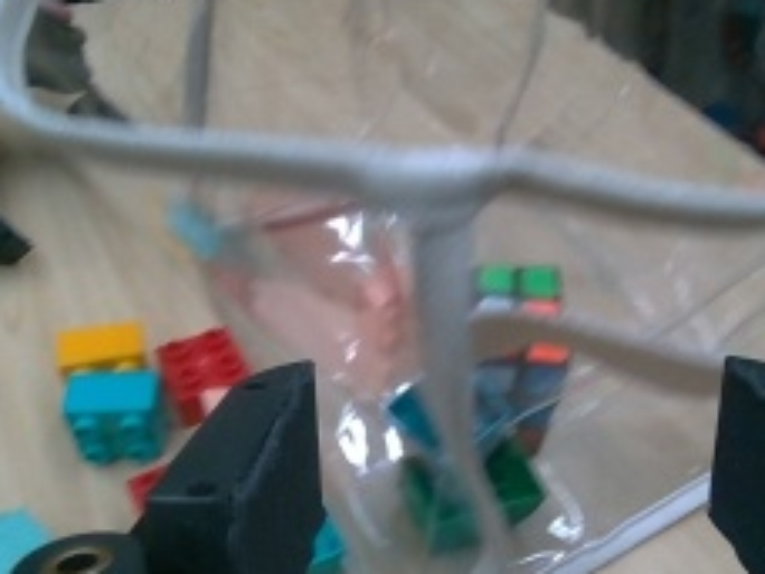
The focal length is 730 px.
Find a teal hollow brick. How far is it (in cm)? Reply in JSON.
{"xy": [115, 417], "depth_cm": 26.9}
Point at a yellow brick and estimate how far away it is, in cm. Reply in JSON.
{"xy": [102, 347], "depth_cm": 28.4}
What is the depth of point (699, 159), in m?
0.509
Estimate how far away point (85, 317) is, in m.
0.334
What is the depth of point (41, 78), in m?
0.374
